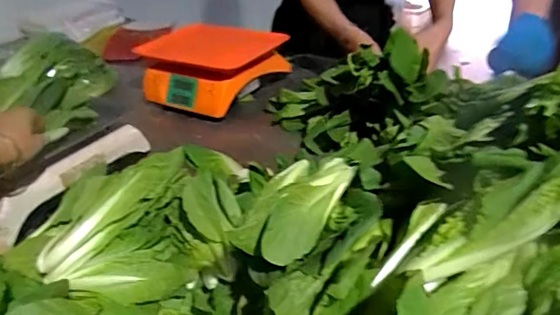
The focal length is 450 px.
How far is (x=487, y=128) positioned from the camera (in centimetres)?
37.8

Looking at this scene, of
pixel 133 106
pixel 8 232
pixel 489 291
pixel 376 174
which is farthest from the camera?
pixel 133 106

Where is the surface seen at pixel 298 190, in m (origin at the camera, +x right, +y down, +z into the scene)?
(0.018, 0.032, 0.437)

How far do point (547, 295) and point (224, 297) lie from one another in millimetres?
331

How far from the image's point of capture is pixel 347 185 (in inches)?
17.91

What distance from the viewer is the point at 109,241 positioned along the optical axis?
0.569 meters

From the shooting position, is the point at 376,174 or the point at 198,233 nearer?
the point at 376,174

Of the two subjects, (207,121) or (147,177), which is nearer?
(147,177)

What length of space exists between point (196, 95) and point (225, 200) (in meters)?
0.569

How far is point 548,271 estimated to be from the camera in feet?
1.066

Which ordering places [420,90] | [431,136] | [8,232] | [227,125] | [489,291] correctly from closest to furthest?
[489,291] < [431,136] < [8,232] < [420,90] < [227,125]

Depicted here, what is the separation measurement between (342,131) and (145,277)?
0.444 m

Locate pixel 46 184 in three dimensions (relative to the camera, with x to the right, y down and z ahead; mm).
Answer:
(-355, 42, 689)

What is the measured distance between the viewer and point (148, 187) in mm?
580

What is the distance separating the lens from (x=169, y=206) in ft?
1.986

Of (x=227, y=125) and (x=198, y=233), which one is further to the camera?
(x=227, y=125)

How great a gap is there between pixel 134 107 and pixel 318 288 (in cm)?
92.7

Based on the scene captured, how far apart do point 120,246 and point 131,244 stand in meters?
0.014

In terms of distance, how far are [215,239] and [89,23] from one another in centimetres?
184.2

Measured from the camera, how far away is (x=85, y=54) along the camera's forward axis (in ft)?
3.949

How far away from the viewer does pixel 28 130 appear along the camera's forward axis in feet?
1.940

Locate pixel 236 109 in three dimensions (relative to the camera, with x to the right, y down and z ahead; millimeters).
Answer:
(-105, -116, 1103)

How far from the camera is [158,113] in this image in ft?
3.679
